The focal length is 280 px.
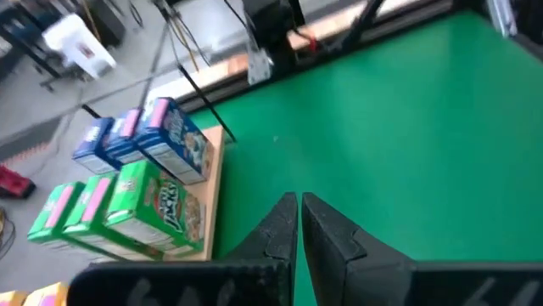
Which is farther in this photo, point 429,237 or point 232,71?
point 232,71

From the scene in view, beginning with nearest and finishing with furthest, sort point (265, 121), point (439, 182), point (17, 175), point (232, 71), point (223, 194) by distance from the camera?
point (439, 182), point (223, 194), point (265, 121), point (232, 71), point (17, 175)

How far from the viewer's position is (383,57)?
0.520 metres

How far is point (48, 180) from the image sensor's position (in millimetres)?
2327

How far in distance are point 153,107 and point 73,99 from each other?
3.621 metres

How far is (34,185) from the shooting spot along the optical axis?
92.81 inches

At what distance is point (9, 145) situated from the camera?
3.036 meters

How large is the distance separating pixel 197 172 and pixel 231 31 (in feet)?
8.866

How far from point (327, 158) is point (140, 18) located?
4601mm

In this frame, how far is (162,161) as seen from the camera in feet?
1.279

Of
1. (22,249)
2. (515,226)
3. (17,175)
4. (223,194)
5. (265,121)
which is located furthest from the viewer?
(17,175)

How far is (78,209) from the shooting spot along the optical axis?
0.999 ft

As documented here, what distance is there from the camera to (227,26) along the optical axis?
287.0 centimetres

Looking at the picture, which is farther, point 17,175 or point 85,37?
point 85,37

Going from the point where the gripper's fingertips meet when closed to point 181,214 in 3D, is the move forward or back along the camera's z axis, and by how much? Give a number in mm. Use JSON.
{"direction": "forward", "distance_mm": 232}

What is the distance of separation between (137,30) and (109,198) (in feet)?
14.122

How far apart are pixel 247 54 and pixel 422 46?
39.3 cm

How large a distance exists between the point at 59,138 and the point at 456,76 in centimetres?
334.4

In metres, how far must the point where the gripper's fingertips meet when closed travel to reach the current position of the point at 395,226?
0.276

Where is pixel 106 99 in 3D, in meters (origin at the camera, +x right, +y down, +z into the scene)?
(-1.779, -0.590, 2.895)

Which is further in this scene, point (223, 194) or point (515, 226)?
point (223, 194)

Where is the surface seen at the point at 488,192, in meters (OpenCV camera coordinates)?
(0.254, 0.044, 0.322)

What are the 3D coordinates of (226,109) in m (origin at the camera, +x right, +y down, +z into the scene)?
(-0.103, -0.101, 0.601)

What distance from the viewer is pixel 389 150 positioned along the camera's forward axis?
0.401 m

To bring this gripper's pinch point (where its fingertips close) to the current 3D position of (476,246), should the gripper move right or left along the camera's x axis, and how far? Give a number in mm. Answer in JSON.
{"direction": "right", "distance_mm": 210}

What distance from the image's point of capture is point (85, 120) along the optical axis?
2.770m

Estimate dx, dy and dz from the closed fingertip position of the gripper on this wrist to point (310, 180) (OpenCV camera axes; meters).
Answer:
(0.045, 0.019, 0.310)
